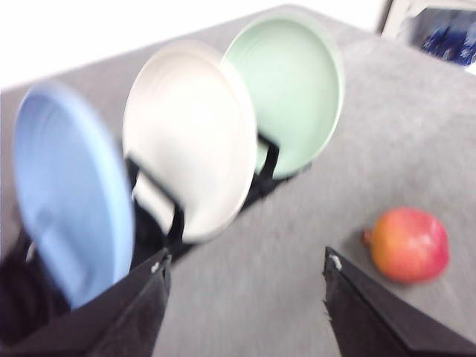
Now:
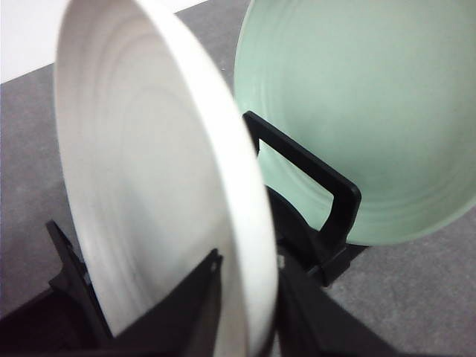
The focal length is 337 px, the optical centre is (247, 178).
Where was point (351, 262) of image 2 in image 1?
[276, 187]
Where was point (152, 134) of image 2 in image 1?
[190, 111]
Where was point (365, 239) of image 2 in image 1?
[282, 171]
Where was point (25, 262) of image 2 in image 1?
hidden
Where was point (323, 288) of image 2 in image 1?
[262, 200]
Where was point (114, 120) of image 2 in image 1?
[165, 105]
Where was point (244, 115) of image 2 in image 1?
hidden
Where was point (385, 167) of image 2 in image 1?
[292, 138]
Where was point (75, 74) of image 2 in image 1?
[147, 81]
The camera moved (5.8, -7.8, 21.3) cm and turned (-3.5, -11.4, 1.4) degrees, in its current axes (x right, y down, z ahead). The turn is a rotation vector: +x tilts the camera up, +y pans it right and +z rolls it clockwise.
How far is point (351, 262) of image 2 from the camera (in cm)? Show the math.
In image 1: (276, 187)
Lens distortion: small
Corrected for the turn = (276, 187) rotated by (3.5, 11.4, -1.4) degrees = (346, 165)
Disparity in y = 165 − 262 = -97 px
Pixels from centre = 165 − 178 = -13 px
Depth = (focal length × move down − pixels from centre × move ahead) ÷ disparity = (337 × (-7.8) − (-13) × 21.3) ÷ (-97) = (-2628.6 − (-276.9)) ÷ (-97) = -2351.7 ÷ (-97) = 24.2 cm
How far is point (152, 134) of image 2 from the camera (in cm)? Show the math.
In image 1: (190, 111)
Lens distortion: small
Corrected for the turn = (190, 111) rotated by (3.5, 11.4, -1.4) degrees = (255, 91)
Disparity in x = 255 − 152 = 103 px
Pixels from centre = 255 − 247 = 8 px
Depth = (focal length × move right − pixels from centre × move ahead) ÷ disparity = (337 × 5.8 − 8 × 21.3) ÷ 103 = (1954.6 − 170.4) ÷ 103 = 1784.2 ÷ 103 = 17.3 cm
